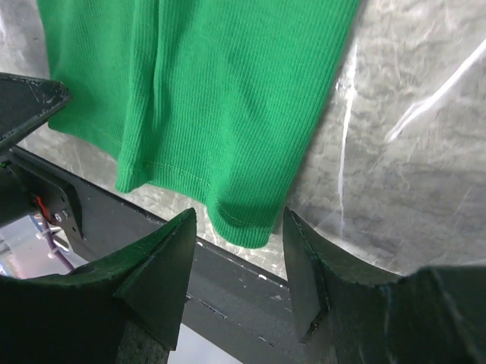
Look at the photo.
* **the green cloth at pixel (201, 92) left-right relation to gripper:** Left
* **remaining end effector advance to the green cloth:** 41 mm
